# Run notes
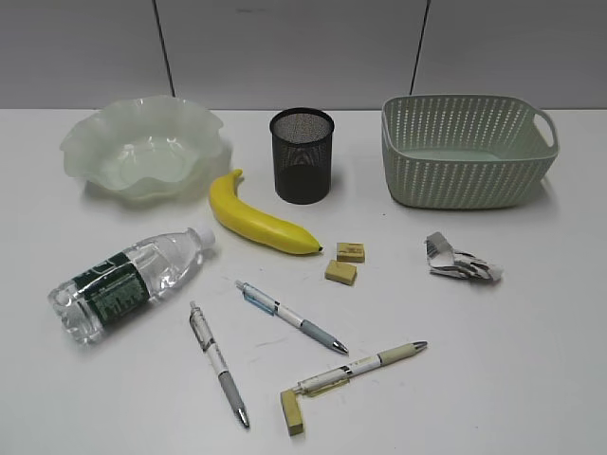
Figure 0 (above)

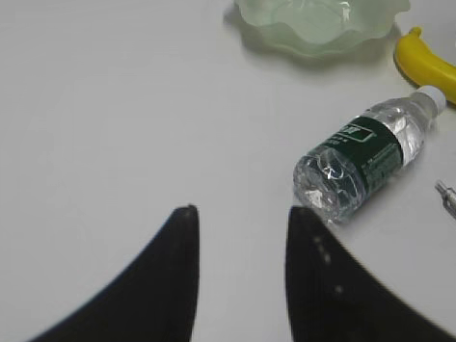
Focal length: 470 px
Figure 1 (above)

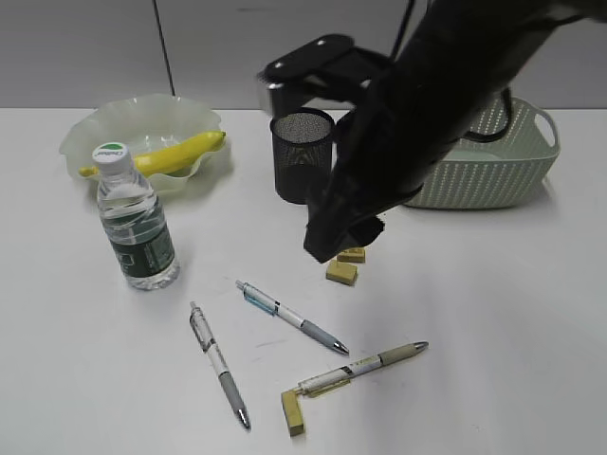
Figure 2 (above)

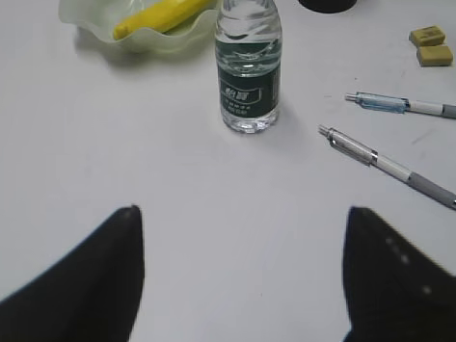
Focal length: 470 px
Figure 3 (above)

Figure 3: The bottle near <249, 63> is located 281 mm from the end effector's fingertips.
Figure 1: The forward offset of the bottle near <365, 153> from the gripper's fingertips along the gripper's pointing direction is 241 mm.
